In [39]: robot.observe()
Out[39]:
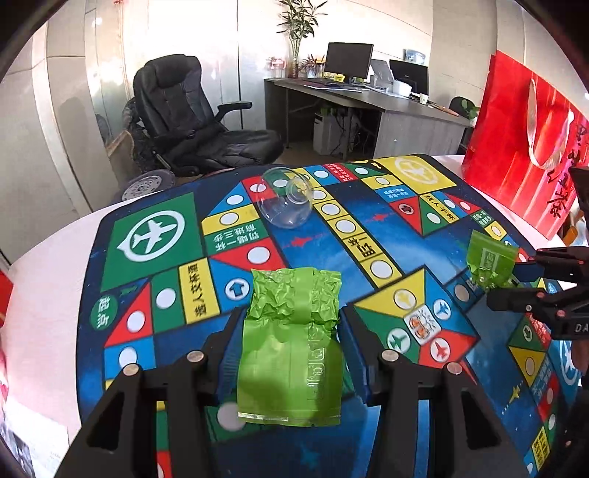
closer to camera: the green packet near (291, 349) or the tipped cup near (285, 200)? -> When the green packet near (291, 349) and the tipped cup near (285, 200) are compared by distance to the camera, the closer is the green packet.
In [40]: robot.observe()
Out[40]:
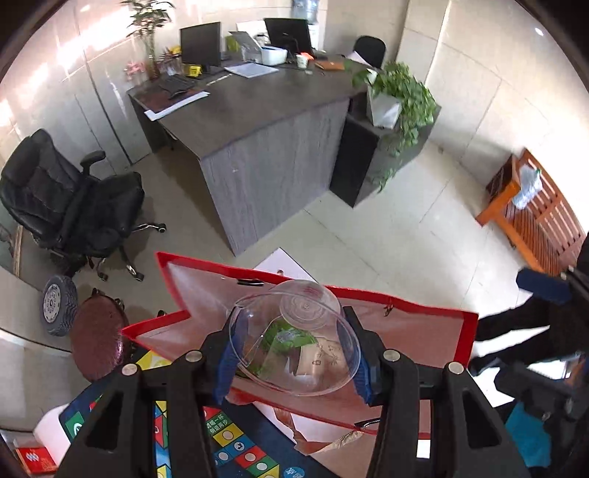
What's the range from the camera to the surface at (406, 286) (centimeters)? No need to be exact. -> The surface at (406, 286) sits 124 cm from the camera.
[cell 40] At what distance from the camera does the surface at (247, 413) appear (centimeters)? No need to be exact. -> In camera coordinates, the surface at (247, 413) has a depth of 33 cm.
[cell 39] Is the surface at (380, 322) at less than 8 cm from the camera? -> Nope.
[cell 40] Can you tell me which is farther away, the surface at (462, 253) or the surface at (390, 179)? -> Of the surface at (462, 253) and the surface at (390, 179), the one farther from the camera is the surface at (390, 179).
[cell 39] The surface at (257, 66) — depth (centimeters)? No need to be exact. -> The surface at (257, 66) is at a depth of 153 cm.
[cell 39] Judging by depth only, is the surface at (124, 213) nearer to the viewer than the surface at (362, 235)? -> Nope.
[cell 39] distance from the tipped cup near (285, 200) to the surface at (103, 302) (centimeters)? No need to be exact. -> The surface at (103, 302) lies at a distance from the tipped cup near (285, 200) of about 22 cm.
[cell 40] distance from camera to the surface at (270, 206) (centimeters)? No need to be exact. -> The camera depth at the surface at (270, 206) is 117 cm.
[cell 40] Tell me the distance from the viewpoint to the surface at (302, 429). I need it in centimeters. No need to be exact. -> The distance between the camera and the surface at (302, 429) comes out to 32 cm.
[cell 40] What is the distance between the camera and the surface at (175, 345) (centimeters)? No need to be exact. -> Along the camera's viewing axis, the surface at (175, 345) is 13 cm out.
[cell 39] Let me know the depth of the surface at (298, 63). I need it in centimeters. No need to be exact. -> From the lens, the surface at (298, 63) is about 153 cm away.
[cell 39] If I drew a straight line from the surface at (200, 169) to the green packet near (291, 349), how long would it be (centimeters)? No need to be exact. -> The estimated distance from the green packet near (291, 349) to the surface at (200, 169) is 113 cm.
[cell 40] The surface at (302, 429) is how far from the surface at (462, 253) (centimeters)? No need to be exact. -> The distance separating the surface at (462, 253) and the surface at (302, 429) is roughly 168 cm.
